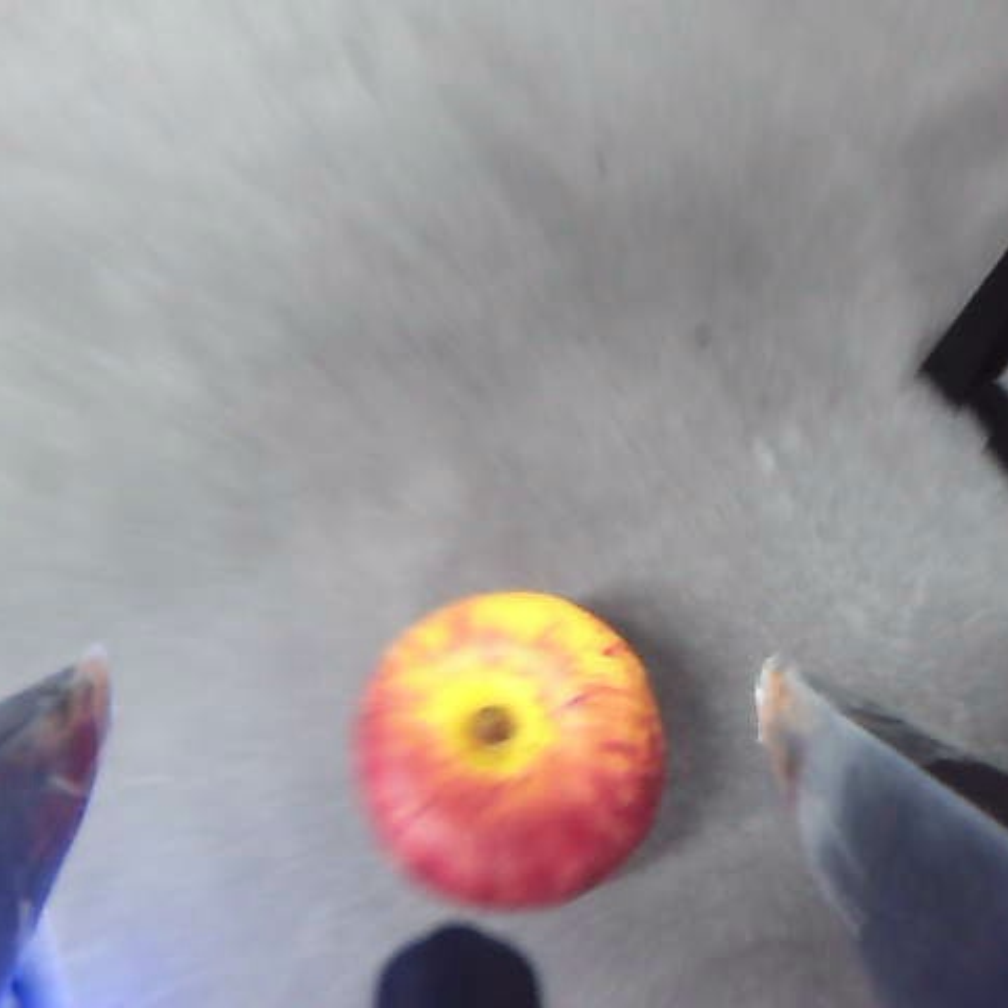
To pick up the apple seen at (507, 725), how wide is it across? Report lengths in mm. Roughly 64 millimeters.
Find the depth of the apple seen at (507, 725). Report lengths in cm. Roughly 19.3 centimeters.
